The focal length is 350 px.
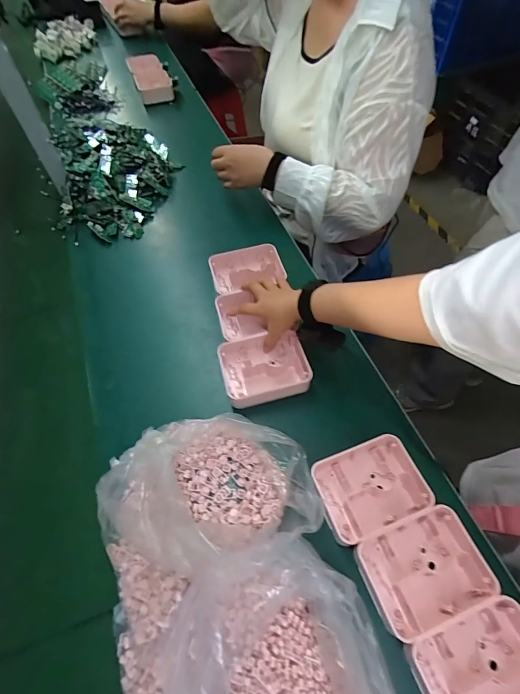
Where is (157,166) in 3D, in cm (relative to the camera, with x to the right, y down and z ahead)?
(-23.6, -41.4, 81.1)

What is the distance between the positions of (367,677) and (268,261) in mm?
579

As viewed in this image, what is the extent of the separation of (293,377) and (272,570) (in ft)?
0.855

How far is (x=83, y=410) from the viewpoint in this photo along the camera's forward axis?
1.932 ft

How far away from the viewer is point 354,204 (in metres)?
0.675

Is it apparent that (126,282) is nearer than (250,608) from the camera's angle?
No

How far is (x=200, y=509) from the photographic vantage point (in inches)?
18.09

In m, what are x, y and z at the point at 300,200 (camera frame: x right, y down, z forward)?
(0.080, -0.288, 0.697)

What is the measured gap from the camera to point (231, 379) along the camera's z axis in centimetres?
56.1

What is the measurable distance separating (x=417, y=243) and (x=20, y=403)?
1.754 m

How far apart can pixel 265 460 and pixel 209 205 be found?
23.14 inches

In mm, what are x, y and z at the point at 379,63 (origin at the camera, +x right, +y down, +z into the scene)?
(194, -459, 572)

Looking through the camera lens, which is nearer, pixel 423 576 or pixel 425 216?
pixel 423 576

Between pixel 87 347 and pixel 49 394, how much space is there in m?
0.094

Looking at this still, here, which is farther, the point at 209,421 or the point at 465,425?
the point at 465,425

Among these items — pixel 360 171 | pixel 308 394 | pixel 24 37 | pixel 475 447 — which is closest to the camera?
pixel 308 394

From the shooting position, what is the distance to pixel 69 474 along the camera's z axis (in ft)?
1.819

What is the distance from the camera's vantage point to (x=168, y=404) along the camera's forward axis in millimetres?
607

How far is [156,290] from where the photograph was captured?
0.687 m

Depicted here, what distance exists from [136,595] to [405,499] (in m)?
0.344

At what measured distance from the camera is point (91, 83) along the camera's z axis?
42.28 inches

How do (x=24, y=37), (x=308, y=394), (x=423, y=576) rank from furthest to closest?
(x=24, y=37)
(x=308, y=394)
(x=423, y=576)

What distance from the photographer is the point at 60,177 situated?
0.789 meters
